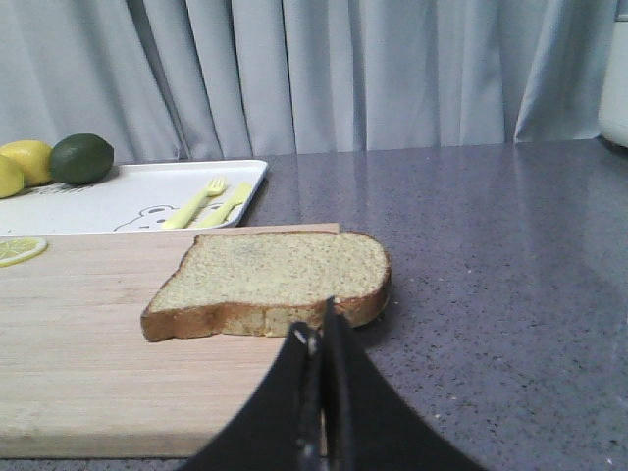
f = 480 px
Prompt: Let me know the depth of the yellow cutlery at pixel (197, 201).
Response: It's roughly 53.4 cm from the lens.

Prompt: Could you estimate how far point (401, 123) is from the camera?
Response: Roughly 74.6 cm.

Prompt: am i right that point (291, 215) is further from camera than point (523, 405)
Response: yes

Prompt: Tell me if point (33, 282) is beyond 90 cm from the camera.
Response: no

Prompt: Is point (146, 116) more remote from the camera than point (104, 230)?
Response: yes

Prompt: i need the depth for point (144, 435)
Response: Point (144, 435) sits about 21.2 cm away.

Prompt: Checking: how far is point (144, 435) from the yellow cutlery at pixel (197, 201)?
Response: Looks like 34.6 cm.

